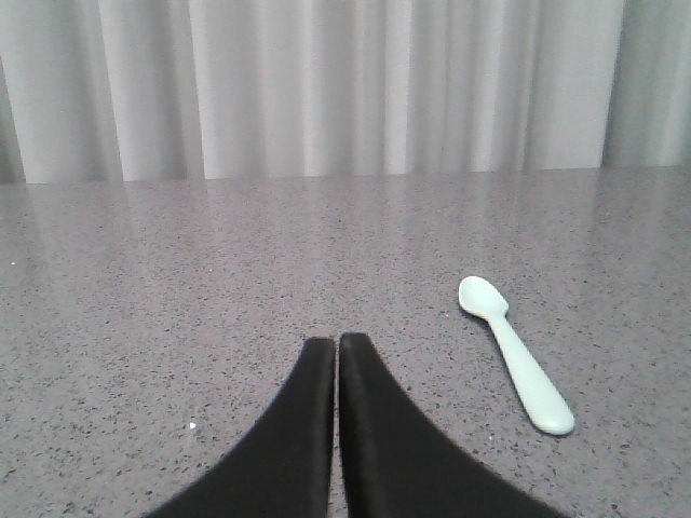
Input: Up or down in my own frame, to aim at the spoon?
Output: down
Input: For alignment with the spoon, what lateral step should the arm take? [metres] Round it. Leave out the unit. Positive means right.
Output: +0.11
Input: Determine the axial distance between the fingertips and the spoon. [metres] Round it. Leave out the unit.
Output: 0.12
